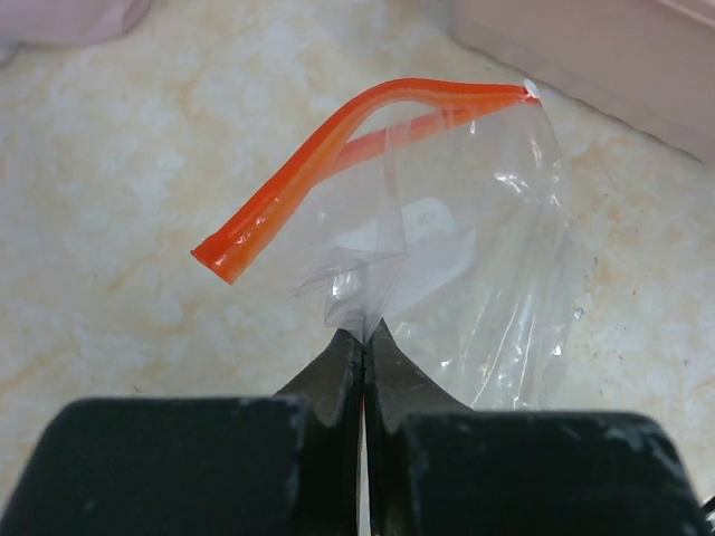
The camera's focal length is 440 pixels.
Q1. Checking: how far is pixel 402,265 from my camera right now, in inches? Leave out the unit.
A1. 13.1

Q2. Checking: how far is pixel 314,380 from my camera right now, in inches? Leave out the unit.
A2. 3.5

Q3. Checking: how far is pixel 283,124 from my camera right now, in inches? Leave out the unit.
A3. 13.5

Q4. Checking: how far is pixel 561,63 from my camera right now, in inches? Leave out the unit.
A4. 12.2

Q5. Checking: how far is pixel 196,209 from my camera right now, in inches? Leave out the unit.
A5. 13.2

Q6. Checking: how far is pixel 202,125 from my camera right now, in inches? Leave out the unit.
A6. 13.5

